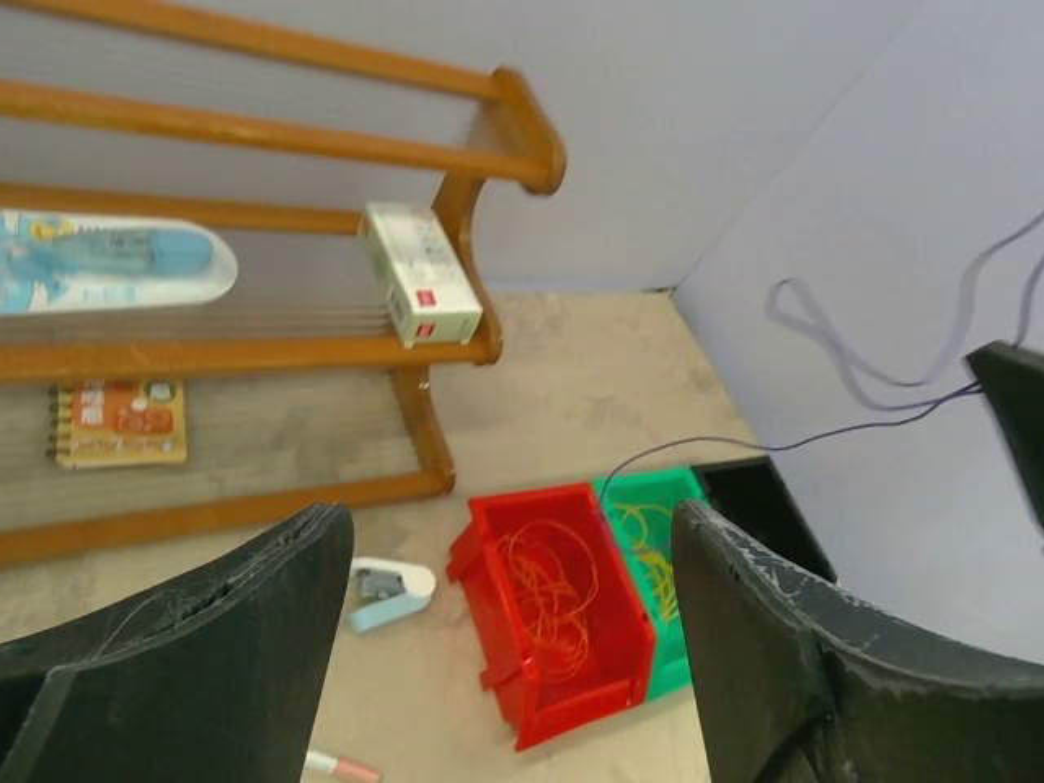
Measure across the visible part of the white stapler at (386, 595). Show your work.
True size ≈ 5.3 cm
Edges: (361, 595), (432, 597)
Size in pixels = √((432 − 361)² + (597 − 595)²) = 71 px
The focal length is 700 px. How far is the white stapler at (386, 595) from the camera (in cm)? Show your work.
Depth = focal length × true size / size in pixels = 700 × 5.3 / 71 = 52.3 cm
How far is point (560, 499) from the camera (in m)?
0.586
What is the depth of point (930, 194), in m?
0.735
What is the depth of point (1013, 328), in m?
0.687
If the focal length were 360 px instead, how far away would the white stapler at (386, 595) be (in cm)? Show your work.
Depth = focal length × true size / size in pixels = 360 × 5.3 / 71 = 26.9 cm
